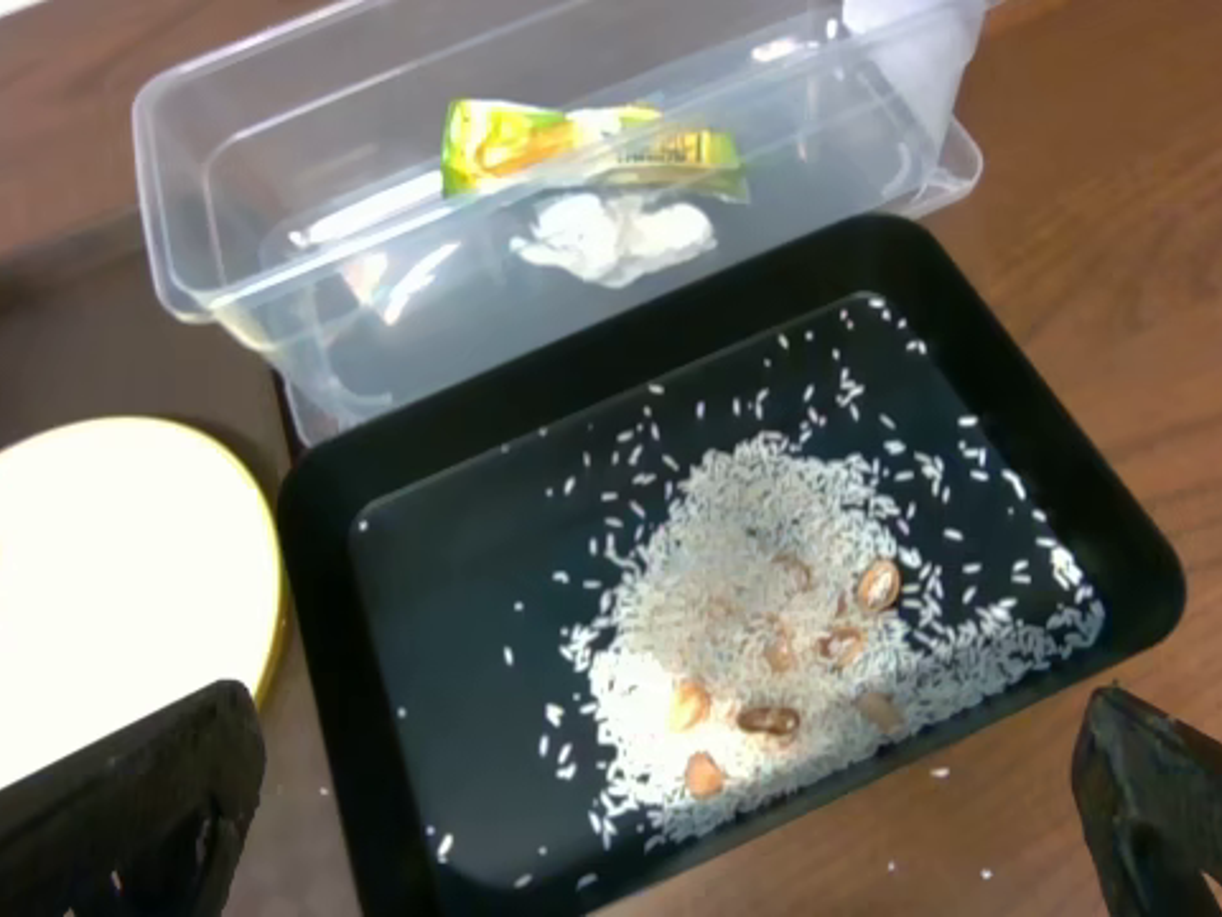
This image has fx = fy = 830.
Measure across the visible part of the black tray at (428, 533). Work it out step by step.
Real size ≈ 27.1 cm
Edges: (327, 733), (1063, 413)
Size in the image = √((1063 - 327)² + (733 - 413)²) = 803 px
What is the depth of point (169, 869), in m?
0.08
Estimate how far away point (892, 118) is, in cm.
34.3
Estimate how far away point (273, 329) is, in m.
0.29
